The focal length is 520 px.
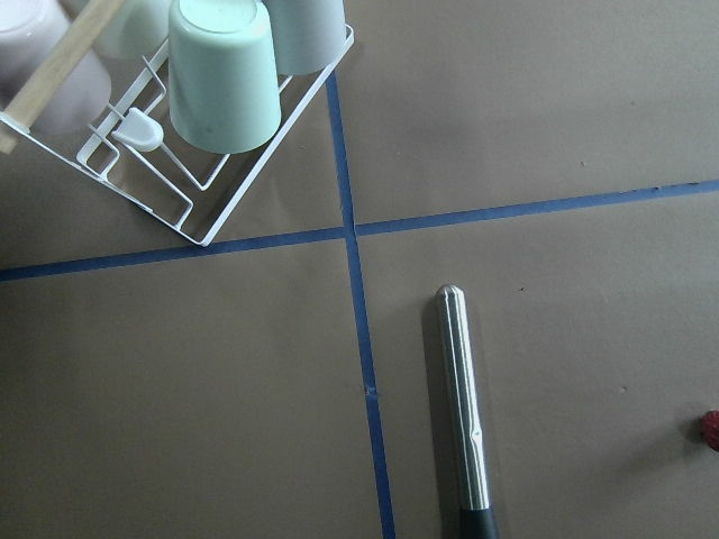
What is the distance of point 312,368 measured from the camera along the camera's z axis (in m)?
0.426

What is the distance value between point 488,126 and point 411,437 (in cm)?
26.9

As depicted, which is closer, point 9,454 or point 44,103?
point 44,103

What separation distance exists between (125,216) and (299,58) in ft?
0.663

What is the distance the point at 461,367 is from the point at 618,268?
0.159m

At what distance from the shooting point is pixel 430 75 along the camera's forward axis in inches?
17.90

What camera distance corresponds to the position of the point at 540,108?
0.452m

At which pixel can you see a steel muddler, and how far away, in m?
(463, 416), 0.403 m

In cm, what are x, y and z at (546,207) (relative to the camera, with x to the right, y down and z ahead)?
(15.8, -5.5, 44.2)

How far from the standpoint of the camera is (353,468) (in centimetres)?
41.7

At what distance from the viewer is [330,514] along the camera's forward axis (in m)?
0.413

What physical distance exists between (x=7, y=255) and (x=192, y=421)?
0.210 m

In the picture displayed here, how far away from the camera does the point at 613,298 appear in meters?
0.433

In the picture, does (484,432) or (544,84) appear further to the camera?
(544,84)

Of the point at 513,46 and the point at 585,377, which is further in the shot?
the point at 513,46

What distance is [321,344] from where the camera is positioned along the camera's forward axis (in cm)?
42.8

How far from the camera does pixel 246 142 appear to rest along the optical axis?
0.347 m

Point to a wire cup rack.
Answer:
[256,173]

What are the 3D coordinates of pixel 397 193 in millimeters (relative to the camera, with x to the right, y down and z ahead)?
(31, -67, 443)
